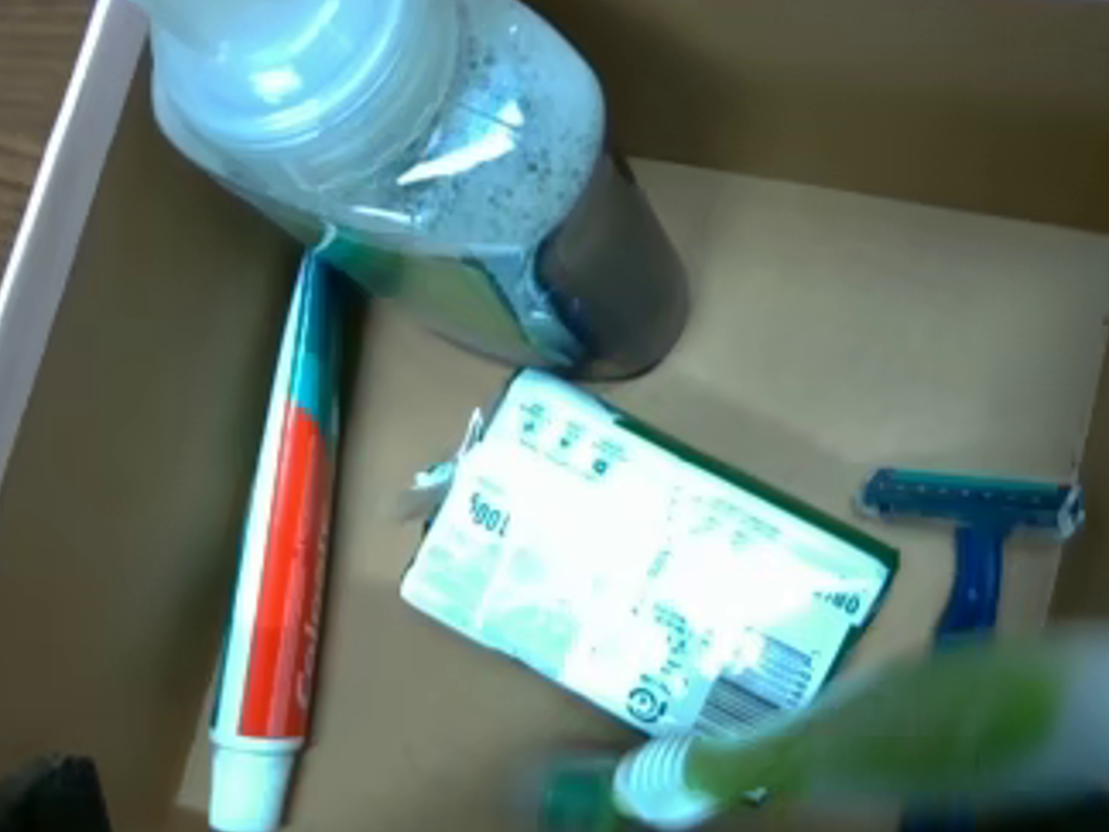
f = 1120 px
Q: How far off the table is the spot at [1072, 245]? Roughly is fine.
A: It's 0cm up.
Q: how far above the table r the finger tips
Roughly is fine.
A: The drop is 16cm.
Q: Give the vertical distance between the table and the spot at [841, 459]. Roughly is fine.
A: Its height is 0cm.
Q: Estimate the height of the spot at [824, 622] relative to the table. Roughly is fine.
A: Its height is 3cm.
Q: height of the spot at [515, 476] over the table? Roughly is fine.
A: Its height is 3cm.
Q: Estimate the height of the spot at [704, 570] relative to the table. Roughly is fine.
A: It's 3cm up.
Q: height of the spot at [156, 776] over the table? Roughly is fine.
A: It's 3cm up.
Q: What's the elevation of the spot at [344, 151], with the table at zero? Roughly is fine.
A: Its height is 12cm.
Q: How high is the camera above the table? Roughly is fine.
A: It's 25cm up.
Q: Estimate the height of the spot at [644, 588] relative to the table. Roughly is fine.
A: It's 3cm up.
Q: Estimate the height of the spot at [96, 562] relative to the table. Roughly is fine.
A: Its height is 7cm.
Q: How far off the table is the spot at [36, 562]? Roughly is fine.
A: Its height is 9cm.
